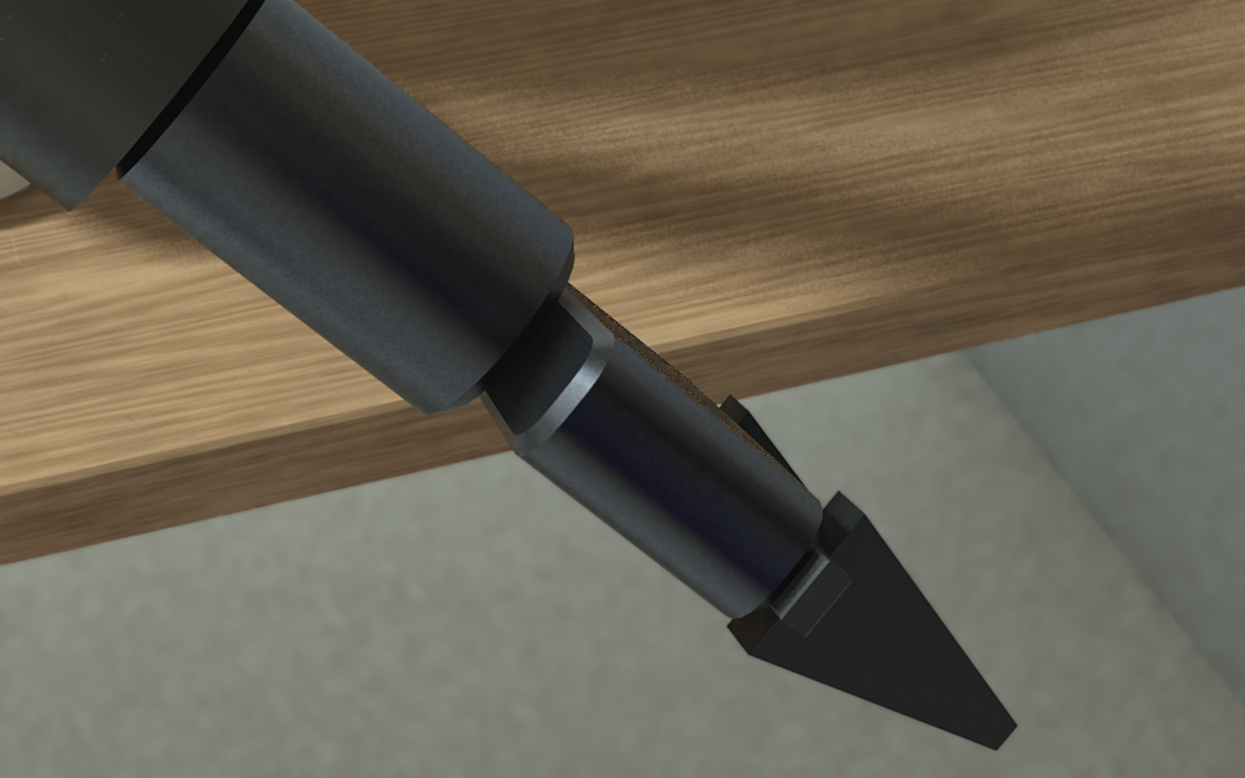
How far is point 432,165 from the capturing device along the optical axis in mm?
368

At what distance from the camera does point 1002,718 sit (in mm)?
388

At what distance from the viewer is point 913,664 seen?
378mm

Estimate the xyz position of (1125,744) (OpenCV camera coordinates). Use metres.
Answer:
(0.376, 0.266, 1.651)

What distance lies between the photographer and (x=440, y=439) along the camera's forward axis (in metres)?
0.697

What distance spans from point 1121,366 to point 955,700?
1411mm

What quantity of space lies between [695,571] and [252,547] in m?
1.541

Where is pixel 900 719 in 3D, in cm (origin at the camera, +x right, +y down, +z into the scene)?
(21.1, 25.1, 167.7)

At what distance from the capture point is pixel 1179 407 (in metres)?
1.675

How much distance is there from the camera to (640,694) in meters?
1.705

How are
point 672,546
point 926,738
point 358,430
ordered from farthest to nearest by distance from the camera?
point 926,738 > point 358,430 > point 672,546

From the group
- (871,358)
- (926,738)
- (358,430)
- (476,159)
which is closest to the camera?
(476,159)

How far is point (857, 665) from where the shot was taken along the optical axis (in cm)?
37.4

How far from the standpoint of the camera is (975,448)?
1938 mm

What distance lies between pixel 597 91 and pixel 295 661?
99.4 cm

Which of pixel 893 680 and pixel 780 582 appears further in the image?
pixel 893 680

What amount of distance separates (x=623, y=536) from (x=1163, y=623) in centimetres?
147.5

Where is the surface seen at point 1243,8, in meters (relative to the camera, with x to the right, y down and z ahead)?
(0.247, -0.152, 0.880)

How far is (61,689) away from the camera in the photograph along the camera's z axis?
5.660 feet

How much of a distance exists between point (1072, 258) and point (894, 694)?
0.390 meters

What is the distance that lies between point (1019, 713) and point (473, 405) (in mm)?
1073

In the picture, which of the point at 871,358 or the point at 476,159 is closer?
the point at 476,159

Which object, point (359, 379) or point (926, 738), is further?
point (926, 738)
